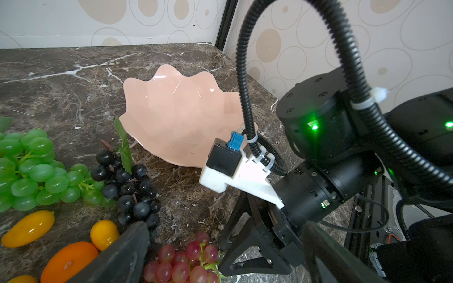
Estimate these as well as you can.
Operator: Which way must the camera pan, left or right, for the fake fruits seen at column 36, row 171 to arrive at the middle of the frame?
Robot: Left
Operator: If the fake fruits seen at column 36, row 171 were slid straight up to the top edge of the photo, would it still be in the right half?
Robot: No
